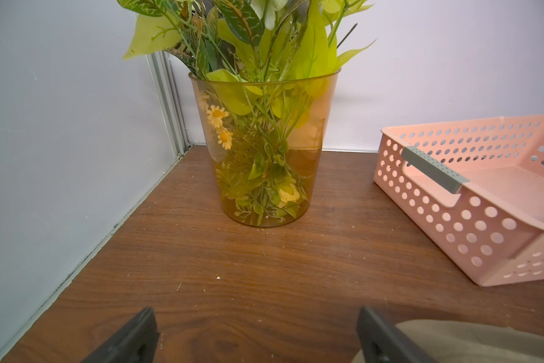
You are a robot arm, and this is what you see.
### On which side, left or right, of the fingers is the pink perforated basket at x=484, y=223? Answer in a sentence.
With respect to the fingers, the pink perforated basket is located on the right.

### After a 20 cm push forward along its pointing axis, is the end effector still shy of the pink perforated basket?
no

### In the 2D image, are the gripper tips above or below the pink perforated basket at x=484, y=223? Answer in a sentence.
In the 2D image, the gripper tips are below the pink perforated basket at x=484, y=223.

